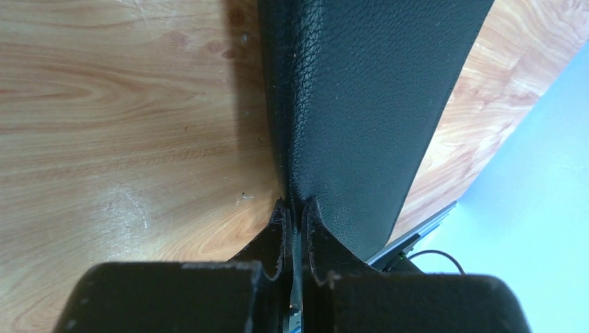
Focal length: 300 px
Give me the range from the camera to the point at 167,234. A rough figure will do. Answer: 5 inches
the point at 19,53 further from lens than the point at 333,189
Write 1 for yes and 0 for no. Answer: 0
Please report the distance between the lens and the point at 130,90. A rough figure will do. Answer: 3 inches
